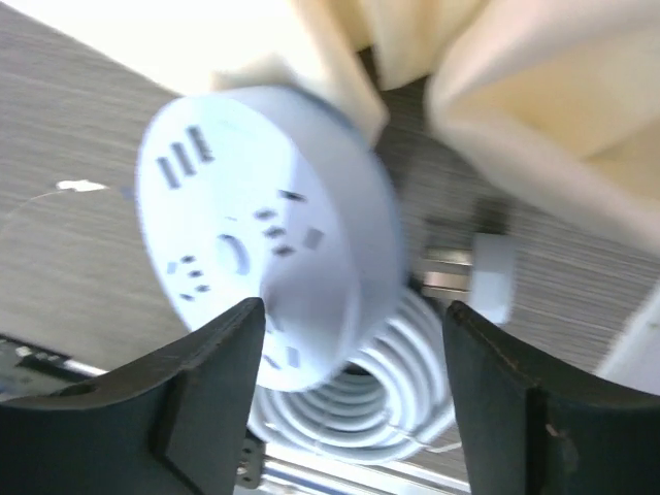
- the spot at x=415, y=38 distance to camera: 142 millimeters
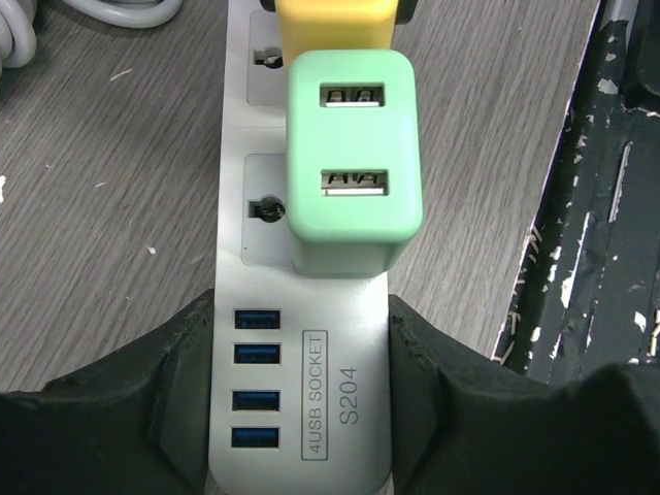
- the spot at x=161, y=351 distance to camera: 91 millimeters
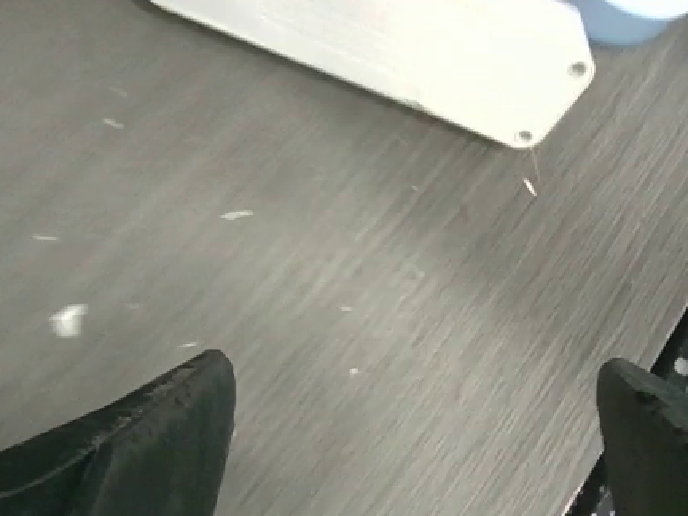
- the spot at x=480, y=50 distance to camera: 238 millimeters
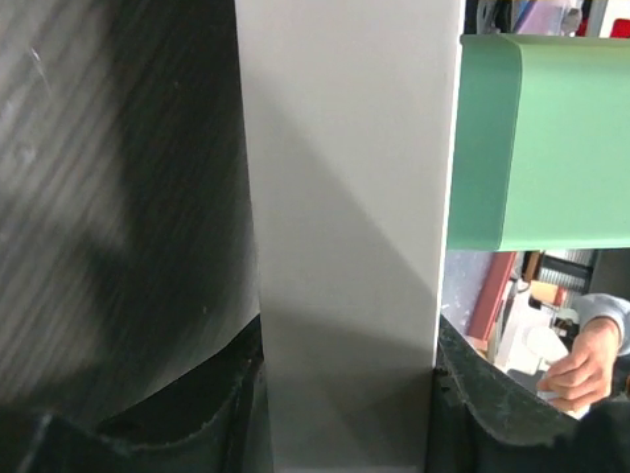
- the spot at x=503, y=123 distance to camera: 103 millimeters
